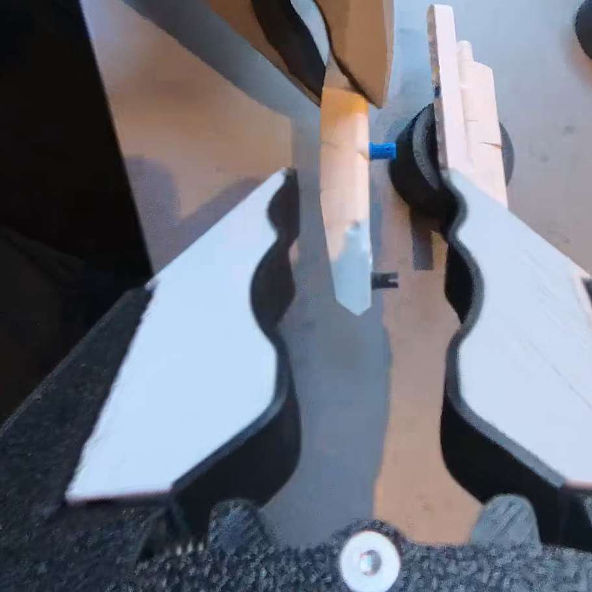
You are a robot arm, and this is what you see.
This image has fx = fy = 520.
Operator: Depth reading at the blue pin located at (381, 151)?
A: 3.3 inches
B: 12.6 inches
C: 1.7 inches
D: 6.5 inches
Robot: D
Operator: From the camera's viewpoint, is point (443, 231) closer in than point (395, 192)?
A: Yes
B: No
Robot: A
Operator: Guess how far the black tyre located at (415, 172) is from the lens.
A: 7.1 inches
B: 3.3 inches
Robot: A
